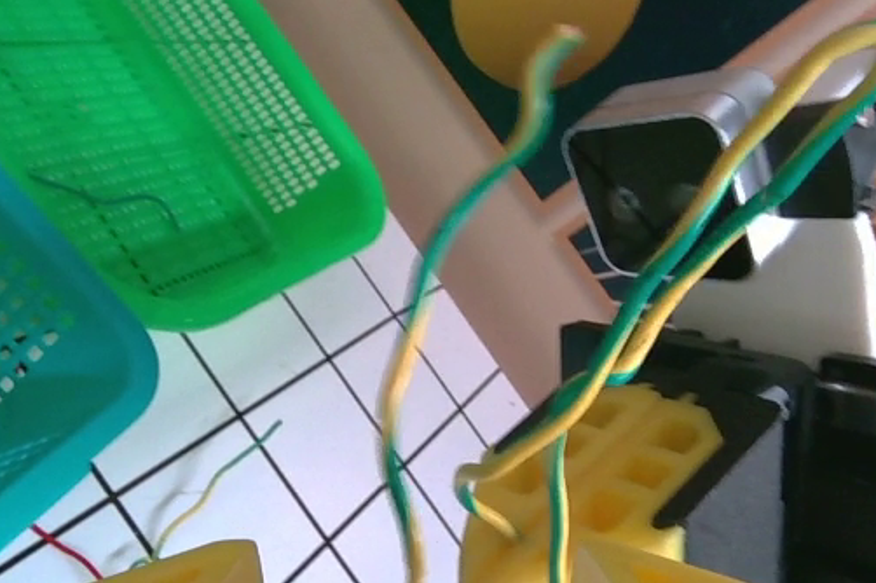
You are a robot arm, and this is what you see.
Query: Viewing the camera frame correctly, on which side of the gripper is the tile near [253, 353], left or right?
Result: Left.
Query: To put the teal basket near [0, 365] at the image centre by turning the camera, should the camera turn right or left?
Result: Left.
